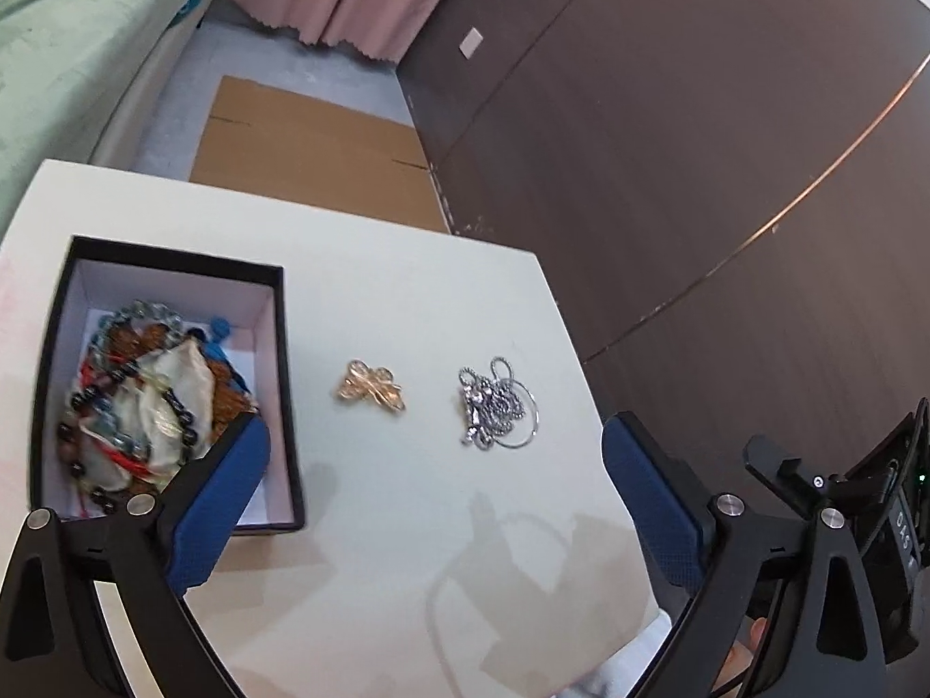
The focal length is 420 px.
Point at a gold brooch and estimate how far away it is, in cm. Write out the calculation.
Pixel: (371, 387)
Edge pixels: (342, 378), (401, 392)
Apparent size = sqrt((401 - 342)^2 + (392 - 378)^2) = 61 px
Real size: about 3.6 cm
Distance = focal length * real size / apparent size = 420 * 3.6 / 61 = 24.8 cm
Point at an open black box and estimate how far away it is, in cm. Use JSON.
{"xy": [256, 315], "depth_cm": 20.2}
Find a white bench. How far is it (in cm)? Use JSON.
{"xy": [417, 537], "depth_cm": 19.9}
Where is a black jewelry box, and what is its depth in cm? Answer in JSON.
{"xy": [156, 380], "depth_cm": 14.6}
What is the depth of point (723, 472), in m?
0.479
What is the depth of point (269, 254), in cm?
25.2
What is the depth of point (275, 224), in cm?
26.8
